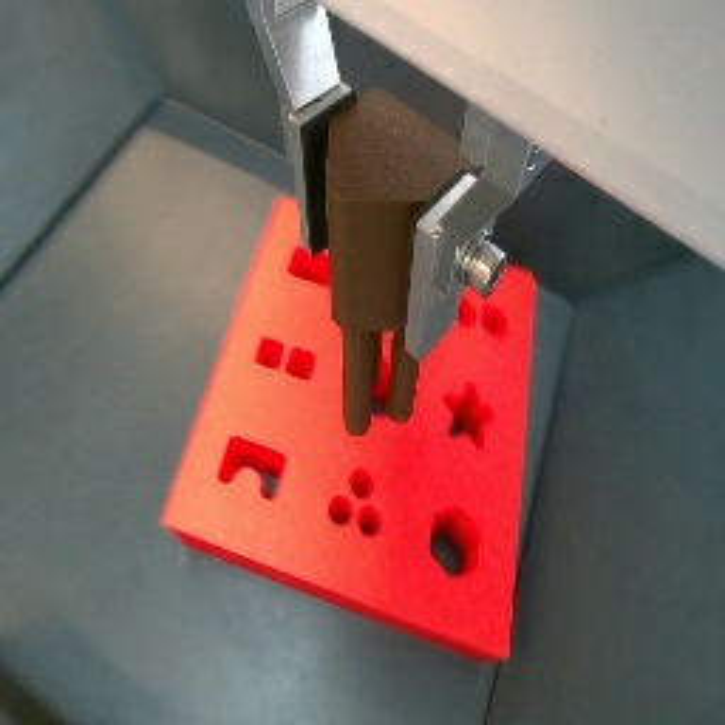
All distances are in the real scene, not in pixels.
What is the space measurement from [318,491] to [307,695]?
10.5 cm

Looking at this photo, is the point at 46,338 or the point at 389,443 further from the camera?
the point at 46,338

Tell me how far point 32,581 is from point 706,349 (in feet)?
1.650

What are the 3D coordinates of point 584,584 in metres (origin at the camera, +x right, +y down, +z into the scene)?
(0.154, 0.111, 0.292)

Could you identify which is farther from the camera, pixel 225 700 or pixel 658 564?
pixel 225 700

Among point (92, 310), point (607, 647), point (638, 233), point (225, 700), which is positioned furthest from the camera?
point (92, 310)

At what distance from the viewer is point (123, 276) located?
0.419 metres

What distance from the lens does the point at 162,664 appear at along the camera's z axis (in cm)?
30.2

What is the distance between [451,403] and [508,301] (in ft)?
0.280

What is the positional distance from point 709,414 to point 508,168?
11.24 inches

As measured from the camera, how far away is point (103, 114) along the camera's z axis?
468 mm

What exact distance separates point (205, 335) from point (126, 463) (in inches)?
4.08

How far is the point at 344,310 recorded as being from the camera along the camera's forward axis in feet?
0.458

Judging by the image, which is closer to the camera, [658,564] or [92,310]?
[658,564]

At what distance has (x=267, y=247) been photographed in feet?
1.231

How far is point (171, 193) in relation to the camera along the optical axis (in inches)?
18.07

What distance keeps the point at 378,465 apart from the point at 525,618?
5.17 inches

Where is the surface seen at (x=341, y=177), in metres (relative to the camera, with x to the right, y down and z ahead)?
(-0.004, -0.038, 0.122)

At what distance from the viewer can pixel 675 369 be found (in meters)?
0.324

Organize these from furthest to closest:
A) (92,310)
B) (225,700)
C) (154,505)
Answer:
1. (92,310)
2. (154,505)
3. (225,700)

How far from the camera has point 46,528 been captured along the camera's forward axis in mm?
331

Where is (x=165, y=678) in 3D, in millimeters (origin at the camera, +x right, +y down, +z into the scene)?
(-129, 162, 299)

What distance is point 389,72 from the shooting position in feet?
1.302
